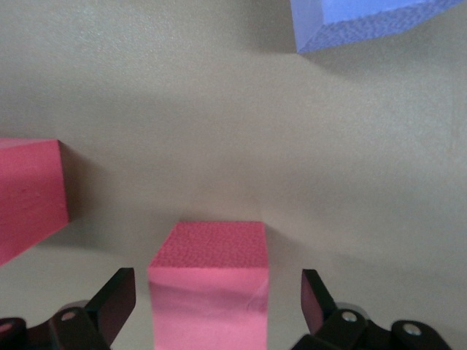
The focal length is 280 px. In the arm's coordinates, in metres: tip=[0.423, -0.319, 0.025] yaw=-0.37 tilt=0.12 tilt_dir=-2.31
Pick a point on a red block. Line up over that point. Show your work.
Red block: pixel (212, 270)
Spot straight below the gripper: (218, 285)
Offset right in the picture ~ 0.001 m
Offset up in the picture ~ 0.023 m
Picture right, in the arm's axes = (cos(yaw), sin(yaw)) = (cos(-0.37), sin(-0.37)) = (0.932, -0.362)
Picture up, in the arm's axes = (-sin(yaw), cos(yaw)) = (0.362, 0.932)
Move = offset right * picture right + offset up * picture up = 0.001 * (0.932, -0.362) + 0.023 * (0.362, 0.932) = (0.009, 0.021) m
Target = tip + move = (0.423, -0.319) + (0.009, 0.021) = (0.432, -0.298) m
Length of the move = sqrt(0.009**2 + 0.021**2) = 0.023 m
Already lined up (within 0.02 m)? 0.023 >= 0.02, so no
